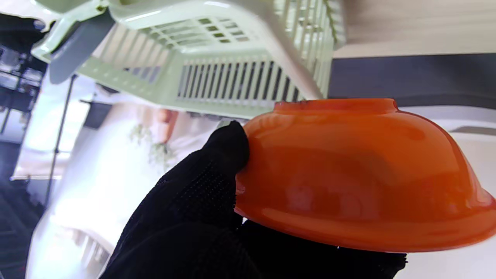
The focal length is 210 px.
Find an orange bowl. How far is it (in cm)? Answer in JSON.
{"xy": [357, 180], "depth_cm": 9.0}
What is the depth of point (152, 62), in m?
0.503
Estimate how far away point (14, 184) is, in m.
3.406
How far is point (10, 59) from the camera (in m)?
2.517
